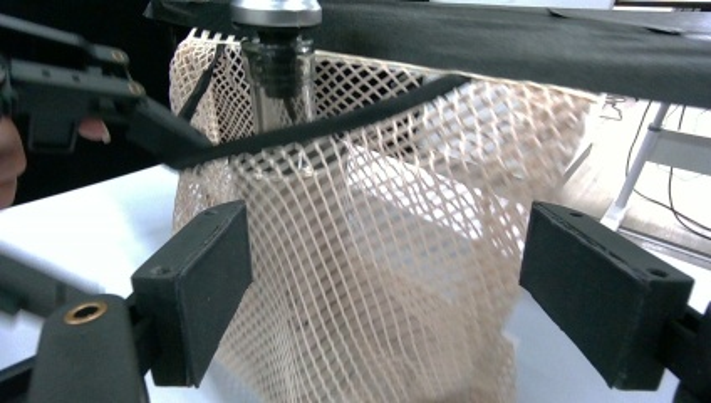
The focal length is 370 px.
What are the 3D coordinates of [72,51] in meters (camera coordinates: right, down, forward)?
(-0.129, -0.068, 0.165)

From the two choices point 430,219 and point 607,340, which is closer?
point 607,340

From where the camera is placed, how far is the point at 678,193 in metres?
1.77

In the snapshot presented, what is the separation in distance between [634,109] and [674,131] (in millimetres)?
1894

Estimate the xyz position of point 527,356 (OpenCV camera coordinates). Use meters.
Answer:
(0.125, 0.113, 0.262)

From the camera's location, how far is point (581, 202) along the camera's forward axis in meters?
1.71

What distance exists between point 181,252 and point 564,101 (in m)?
0.11

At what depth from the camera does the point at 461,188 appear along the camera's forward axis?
0.14 m

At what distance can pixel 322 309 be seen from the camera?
17.8cm

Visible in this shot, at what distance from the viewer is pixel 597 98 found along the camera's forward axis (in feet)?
0.35

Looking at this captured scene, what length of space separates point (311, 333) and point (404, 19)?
152mm

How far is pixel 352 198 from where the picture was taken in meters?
0.16

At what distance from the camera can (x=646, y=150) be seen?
147.6 centimetres

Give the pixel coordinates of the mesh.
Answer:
[376, 277]

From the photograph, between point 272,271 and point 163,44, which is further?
point 163,44

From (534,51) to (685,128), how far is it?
1946 mm

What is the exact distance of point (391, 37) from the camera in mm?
154

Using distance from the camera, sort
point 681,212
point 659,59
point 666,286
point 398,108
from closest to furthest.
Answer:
point 666,286
point 659,59
point 398,108
point 681,212
